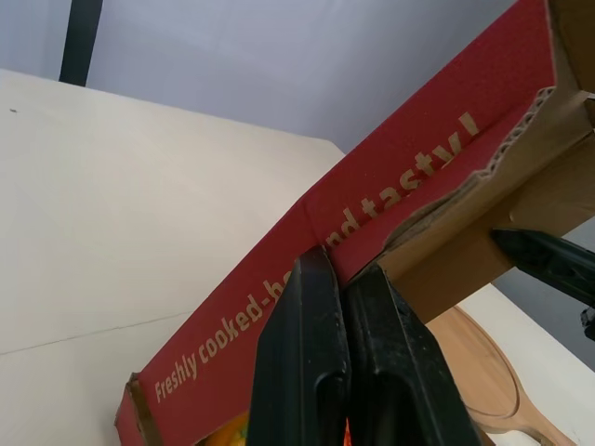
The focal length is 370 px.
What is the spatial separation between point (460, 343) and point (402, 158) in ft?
1.429

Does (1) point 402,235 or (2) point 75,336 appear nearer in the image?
(1) point 402,235

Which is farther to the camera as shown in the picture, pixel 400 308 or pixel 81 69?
pixel 81 69

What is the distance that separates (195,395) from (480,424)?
1.065 ft

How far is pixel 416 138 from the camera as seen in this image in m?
0.080

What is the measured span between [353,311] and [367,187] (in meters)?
0.034

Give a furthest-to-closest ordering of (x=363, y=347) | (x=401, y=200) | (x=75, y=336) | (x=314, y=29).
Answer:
(x=314, y=29) → (x=75, y=336) → (x=401, y=200) → (x=363, y=347)

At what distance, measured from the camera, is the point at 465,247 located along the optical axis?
0.244m

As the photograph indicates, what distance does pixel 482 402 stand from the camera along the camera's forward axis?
37.2 cm

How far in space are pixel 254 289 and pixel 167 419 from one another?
0.084m

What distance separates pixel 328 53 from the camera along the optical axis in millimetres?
821

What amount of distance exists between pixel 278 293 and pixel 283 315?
4.4 centimetres

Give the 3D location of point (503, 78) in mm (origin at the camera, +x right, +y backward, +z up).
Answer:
(39, -69, 28)

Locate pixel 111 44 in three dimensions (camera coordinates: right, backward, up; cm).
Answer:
(-31.3, -59.6, 30.1)

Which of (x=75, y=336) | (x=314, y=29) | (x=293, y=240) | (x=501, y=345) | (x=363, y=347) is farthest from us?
(x=314, y=29)

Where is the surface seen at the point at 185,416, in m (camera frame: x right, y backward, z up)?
(-0.045, -0.144, -0.077)

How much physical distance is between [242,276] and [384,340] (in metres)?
0.067

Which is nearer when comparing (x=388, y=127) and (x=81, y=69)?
(x=388, y=127)

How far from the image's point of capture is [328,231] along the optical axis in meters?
0.097

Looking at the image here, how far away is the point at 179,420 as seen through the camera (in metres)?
0.147

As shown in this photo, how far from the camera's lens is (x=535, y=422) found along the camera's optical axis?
15.14 inches

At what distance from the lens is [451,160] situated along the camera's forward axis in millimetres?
77

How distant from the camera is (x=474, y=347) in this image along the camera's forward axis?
1.491 ft
